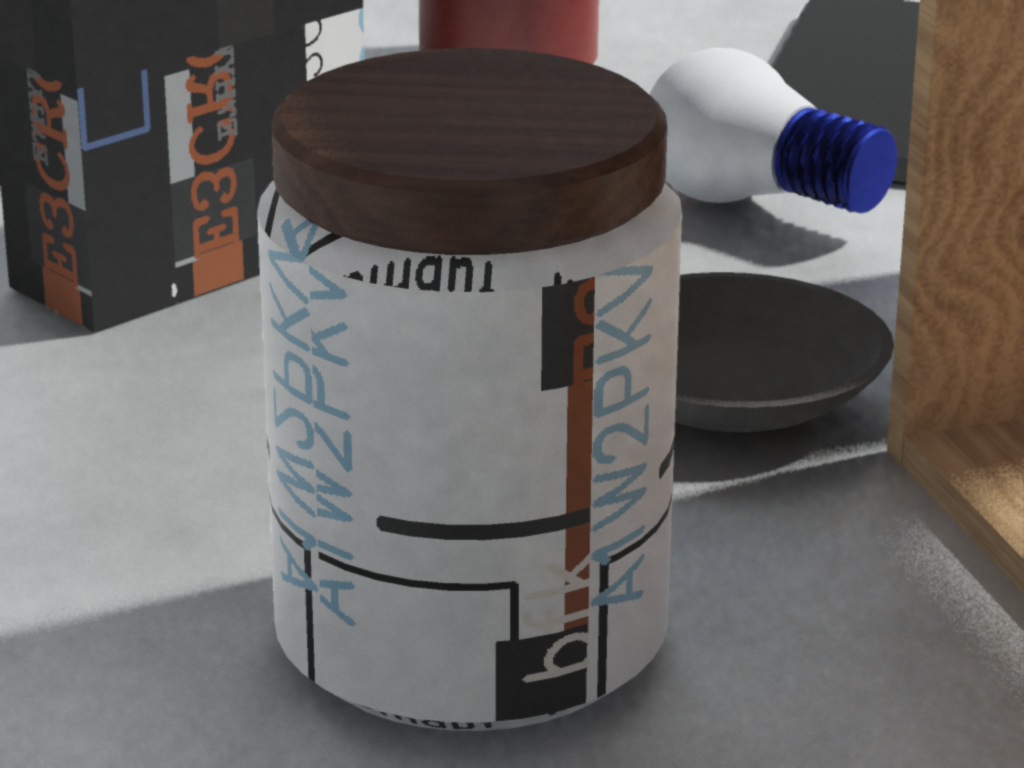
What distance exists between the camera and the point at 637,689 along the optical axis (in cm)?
55.5

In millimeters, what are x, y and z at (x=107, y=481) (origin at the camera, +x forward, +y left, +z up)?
(636, 96, -23)

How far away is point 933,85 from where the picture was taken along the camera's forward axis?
1.974 ft

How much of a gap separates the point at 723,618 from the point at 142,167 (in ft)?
0.709

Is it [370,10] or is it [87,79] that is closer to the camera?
[87,79]

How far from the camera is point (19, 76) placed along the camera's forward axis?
0.697m

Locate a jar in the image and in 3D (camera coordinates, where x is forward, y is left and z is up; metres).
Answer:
(470, 383), at (0.500, 0.008, 0.000)

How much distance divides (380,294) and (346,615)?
0.238 ft

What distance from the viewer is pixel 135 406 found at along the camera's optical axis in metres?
0.671

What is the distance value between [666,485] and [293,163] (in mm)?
103

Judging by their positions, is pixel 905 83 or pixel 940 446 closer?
pixel 940 446

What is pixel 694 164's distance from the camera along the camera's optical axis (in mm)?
770

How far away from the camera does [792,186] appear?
0.763 metres

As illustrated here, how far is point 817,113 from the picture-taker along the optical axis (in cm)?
76.3

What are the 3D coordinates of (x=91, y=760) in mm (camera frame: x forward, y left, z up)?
(531, 84, -75)

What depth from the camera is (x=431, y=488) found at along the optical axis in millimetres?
510

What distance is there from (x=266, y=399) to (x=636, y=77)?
14.84 inches

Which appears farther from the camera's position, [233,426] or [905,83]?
[905,83]

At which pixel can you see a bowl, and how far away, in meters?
(770, 351), 0.691 meters
